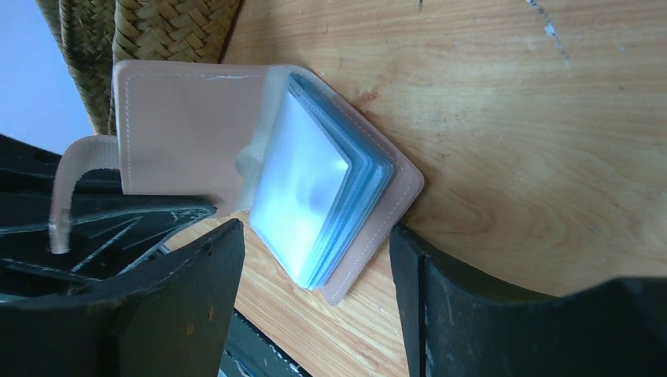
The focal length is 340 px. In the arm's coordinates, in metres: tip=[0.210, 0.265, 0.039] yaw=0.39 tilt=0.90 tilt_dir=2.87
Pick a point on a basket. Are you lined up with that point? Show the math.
Basket: pixel (103, 42)
Going straight down, the gripper lands at: (323, 224)
Gap right in the picture ≈ -0.221 m
Gap up in the picture ≈ 0.082 m
Picture right, in the arm's axes = (cos(yaw), sin(yaw)) = (cos(0.39), sin(0.39)) = (0.925, 0.380)
Picture up, in the arm's axes = (-sin(yaw), cos(yaw)) = (-0.380, 0.925)
Move = gap right * picture right + gap up * picture up = -0.221 * (0.925, 0.380) + 0.082 * (-0.380, 0.925) = (-0.236, -0.008) m
Goal = tip + move = (0.210, 0.265) + (-0.236, -0.008) = (-0.026, 0.257) m
Distance to move = sqrt((-0.236)^2 + (-0.008)^2) = 0.236 m
Lined up (within 0.02 m)? 0.236 >= 0.02, so no
